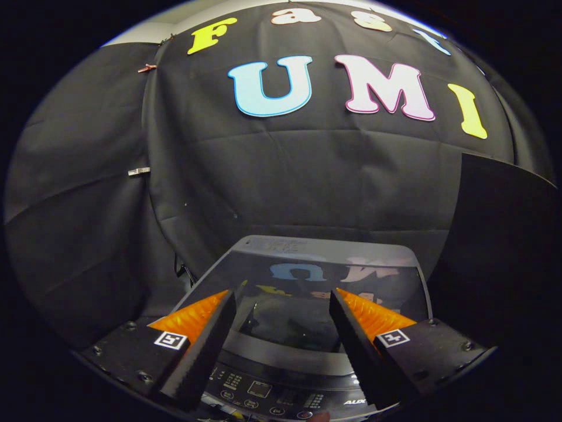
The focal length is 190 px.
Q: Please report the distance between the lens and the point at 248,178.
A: Approximately 663 mm.
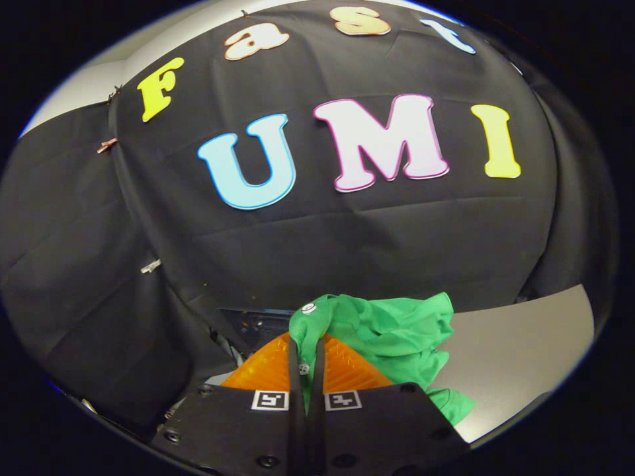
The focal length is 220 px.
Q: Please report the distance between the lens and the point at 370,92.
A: Approximately 469 mm.
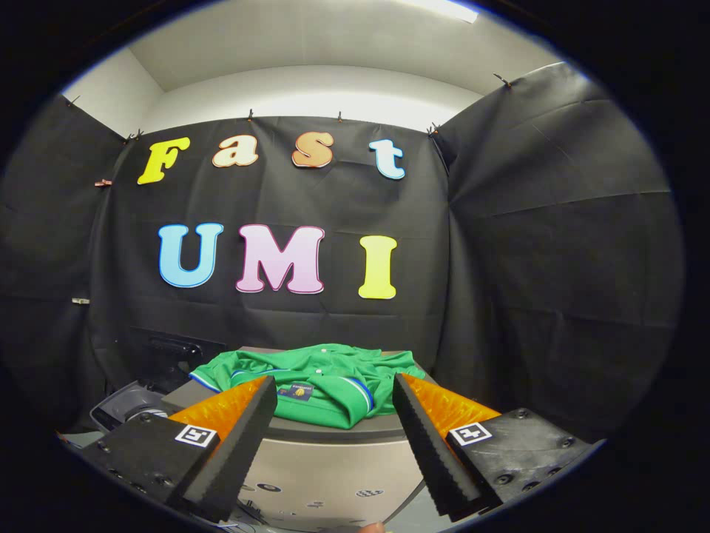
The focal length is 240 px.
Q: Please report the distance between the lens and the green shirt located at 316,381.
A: Approximately 280 mm.
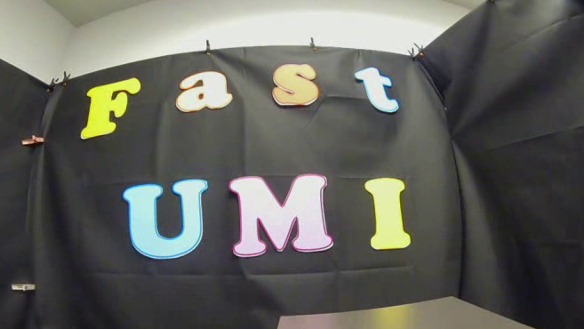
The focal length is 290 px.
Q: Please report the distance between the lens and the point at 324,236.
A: Approximately 987 mm.
